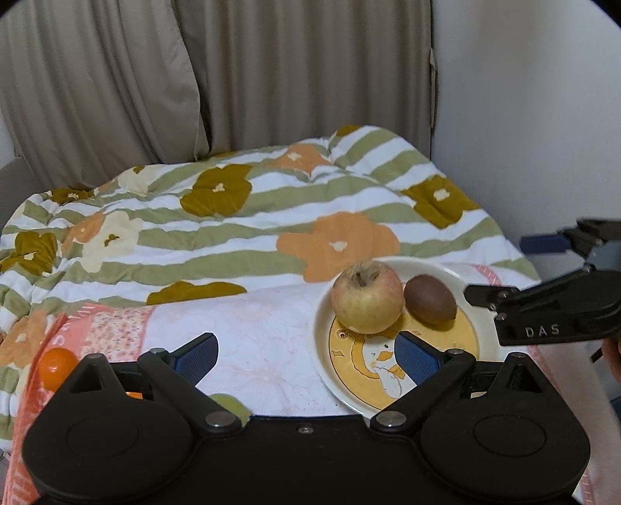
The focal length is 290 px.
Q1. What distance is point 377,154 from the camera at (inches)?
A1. around 37.7 inches

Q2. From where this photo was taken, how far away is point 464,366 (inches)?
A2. around 3.3 inches

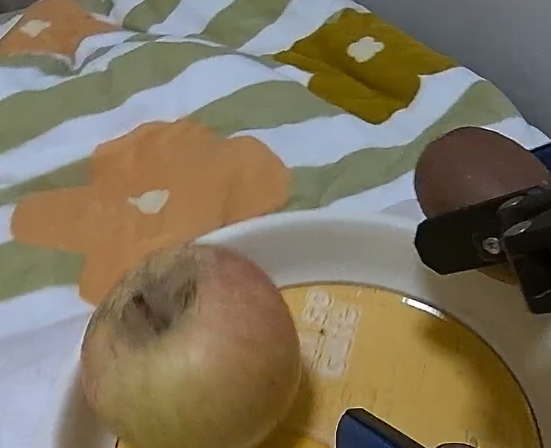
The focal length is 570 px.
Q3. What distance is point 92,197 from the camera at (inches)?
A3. around 22.8 inches

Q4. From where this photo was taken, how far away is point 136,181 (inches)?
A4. around 23.4 inches

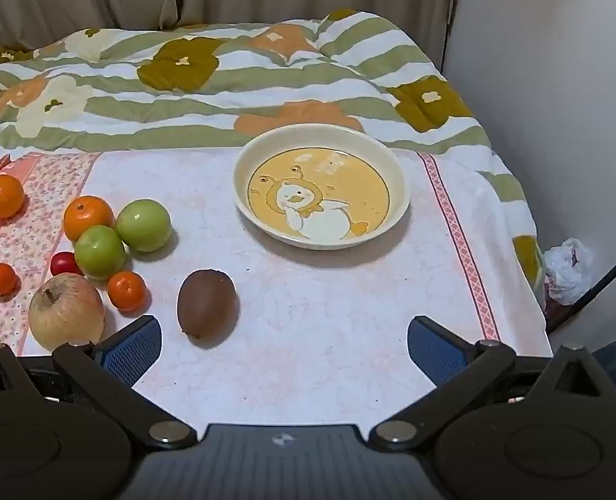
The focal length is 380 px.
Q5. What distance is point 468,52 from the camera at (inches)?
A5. around 47.3 inches

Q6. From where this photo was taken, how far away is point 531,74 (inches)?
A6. around 34.4 inches

